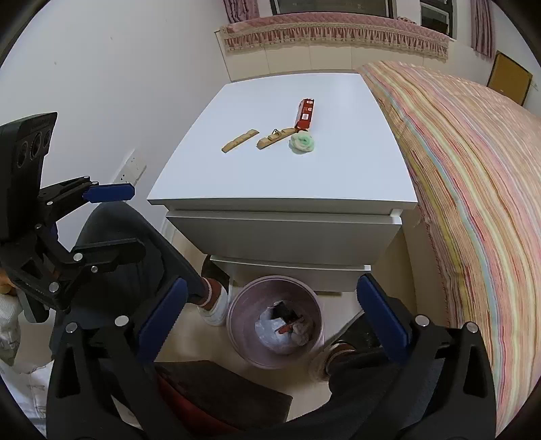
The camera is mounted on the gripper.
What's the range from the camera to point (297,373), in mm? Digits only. 473
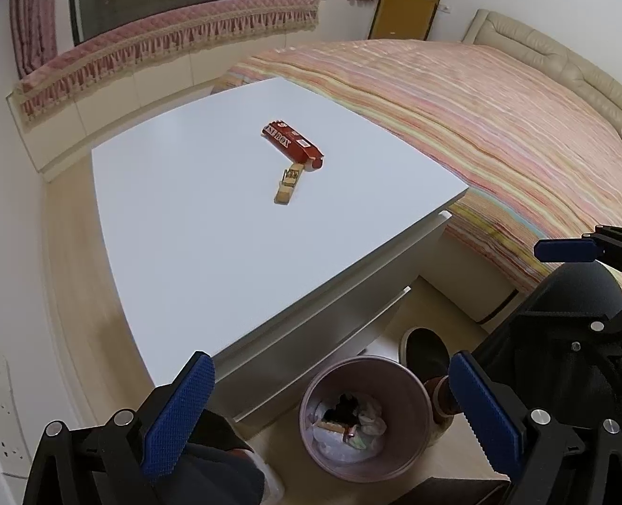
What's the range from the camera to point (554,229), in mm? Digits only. 380
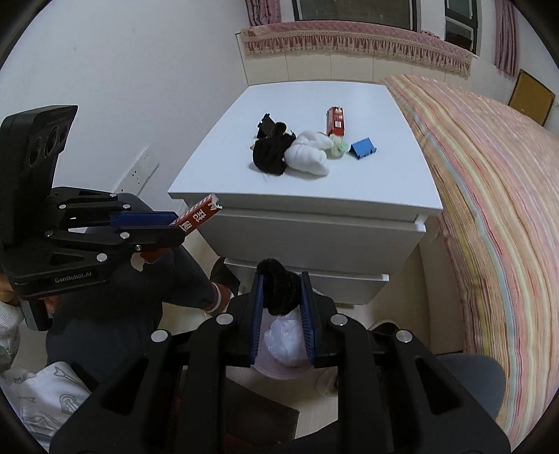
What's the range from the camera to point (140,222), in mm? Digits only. 145
